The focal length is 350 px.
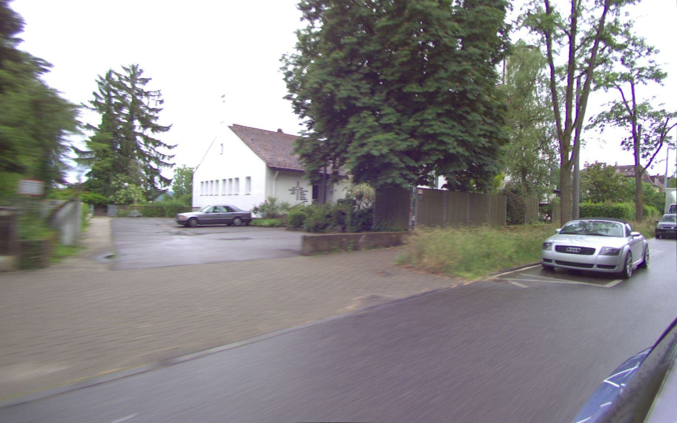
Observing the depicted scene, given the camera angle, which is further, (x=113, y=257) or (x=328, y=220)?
(x=328, y=220)

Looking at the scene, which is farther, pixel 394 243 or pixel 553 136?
pixel 553 136

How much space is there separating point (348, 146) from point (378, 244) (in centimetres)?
362

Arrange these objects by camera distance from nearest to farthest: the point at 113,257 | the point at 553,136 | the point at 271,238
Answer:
the point at 113,257 → the point at 271,238 → the point at 553,136

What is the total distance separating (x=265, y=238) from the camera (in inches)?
564

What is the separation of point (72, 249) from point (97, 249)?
627mm

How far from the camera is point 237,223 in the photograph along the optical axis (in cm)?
2296

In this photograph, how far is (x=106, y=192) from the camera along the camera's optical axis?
40.2 m

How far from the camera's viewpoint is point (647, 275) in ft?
26.5

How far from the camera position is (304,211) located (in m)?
22.9

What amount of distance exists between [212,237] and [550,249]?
39.9ft

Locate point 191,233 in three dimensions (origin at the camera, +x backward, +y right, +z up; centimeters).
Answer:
(-1675, -682, -122)

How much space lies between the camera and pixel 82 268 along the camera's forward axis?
7.26m

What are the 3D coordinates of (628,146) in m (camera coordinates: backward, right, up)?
(-26.81, 22.60, 4.46)

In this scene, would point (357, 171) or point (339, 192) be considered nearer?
point (357, 171)

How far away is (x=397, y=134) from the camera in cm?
1198

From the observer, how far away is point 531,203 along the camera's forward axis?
20720 millimetres

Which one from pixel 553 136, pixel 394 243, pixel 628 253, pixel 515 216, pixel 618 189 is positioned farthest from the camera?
pixel 618 189

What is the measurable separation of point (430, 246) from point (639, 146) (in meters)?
26.6

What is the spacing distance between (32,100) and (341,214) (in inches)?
483

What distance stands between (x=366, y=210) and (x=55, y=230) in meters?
10.9

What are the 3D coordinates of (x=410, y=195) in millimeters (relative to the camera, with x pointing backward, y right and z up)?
(-13802, 3026, 440)

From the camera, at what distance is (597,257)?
776 cm
